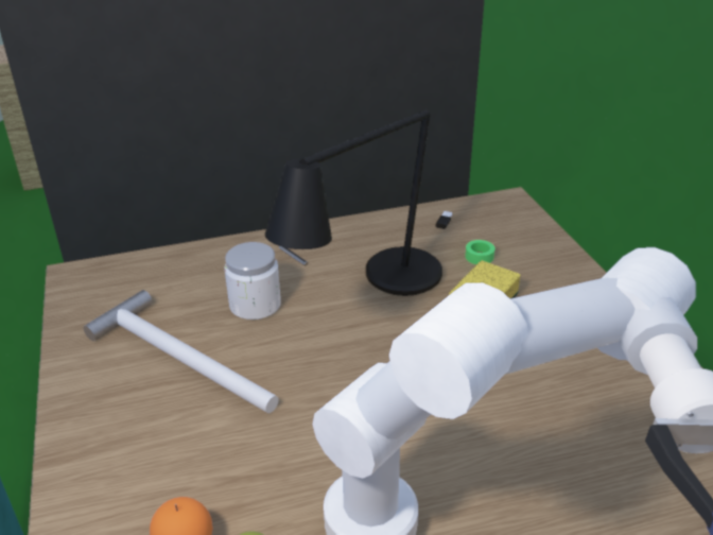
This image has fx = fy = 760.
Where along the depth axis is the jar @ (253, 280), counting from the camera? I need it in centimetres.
About 111.2 cm
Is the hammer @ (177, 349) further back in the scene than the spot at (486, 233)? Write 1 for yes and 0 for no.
0
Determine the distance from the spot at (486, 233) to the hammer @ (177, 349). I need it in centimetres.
About 58.7 cm
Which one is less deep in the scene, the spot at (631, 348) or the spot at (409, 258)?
The spot at (631, 348)
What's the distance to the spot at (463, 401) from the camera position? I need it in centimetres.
About 59.1 cm
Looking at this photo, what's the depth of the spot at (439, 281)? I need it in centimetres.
About 122.7 cm
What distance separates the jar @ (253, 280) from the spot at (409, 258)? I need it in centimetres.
About 26.9 cm
